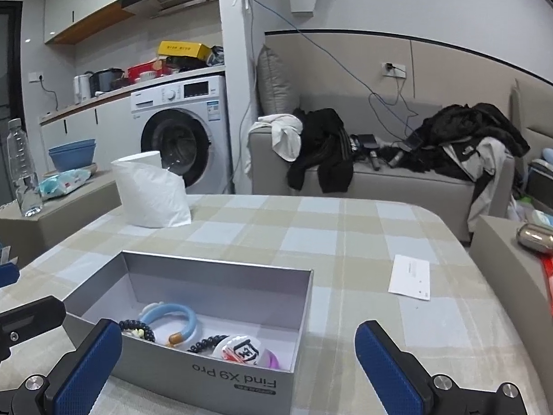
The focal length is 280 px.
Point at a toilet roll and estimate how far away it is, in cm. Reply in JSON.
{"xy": [152, 194], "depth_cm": 46.5}
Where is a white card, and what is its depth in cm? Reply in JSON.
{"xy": [412, 274], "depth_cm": 28.4}
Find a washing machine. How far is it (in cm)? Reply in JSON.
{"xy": [180, 121], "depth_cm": 138.8}
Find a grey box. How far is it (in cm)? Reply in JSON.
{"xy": [263, 303], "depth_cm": 22.8}
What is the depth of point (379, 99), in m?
1.353
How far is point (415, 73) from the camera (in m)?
1.318
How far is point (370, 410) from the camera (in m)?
0.150
